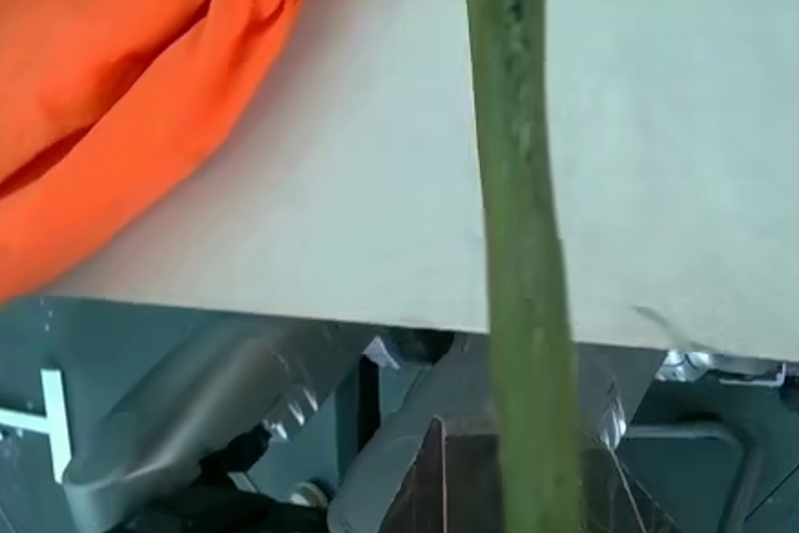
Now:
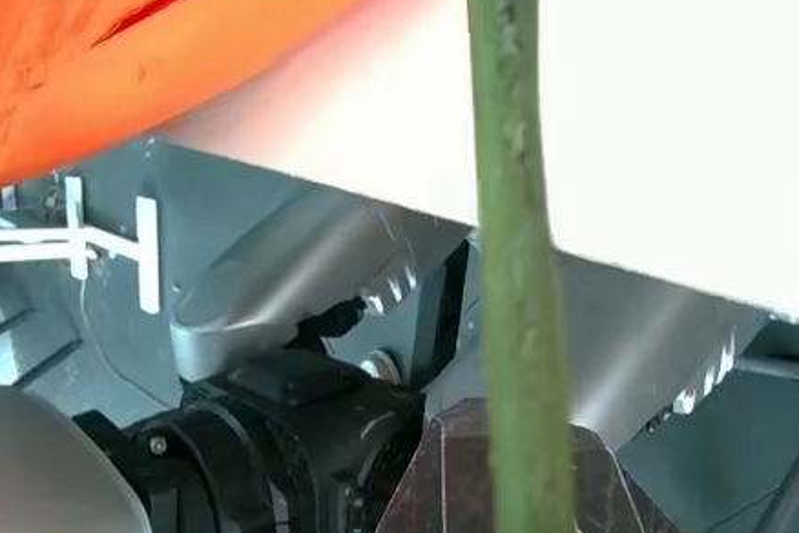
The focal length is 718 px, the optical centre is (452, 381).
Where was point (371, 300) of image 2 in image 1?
[273, 427]
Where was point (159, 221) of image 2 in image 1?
[65, 391]
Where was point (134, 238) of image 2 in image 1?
[42, 412]
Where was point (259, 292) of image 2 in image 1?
[156, 437]
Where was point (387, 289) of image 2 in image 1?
[289, 414]
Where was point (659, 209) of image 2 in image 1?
[471, 274]
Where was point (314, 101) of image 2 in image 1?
[153, 233]
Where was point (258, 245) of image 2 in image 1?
[150, 391]
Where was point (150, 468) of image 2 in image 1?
out of view
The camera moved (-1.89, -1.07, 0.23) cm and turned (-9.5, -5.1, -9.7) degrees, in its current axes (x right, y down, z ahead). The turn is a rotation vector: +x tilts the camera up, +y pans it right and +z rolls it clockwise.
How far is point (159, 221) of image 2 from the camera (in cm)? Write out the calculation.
Match in image 1: (65, 391)
Lens distortion: small
Corrected for the turn = (65, 391) rotated by (9.5, 5.1, 9.7) degrees = (151, 215)
Disparity in x = 151 - 159 = -8 px, too small to triangulate
Estimated depth ~ 143.3 cm
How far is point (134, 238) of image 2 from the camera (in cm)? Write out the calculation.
Match in image 1: (42, 412)
Lens distortion: small
Corrected for the turn = (42, 412) rotated by (9.5, 5.1, 9.7) degrees = (128, 232)
Disparity in x = 128 - 134 = -6 px, too small to triangulate
Estimated depth ~ 149.2 cm
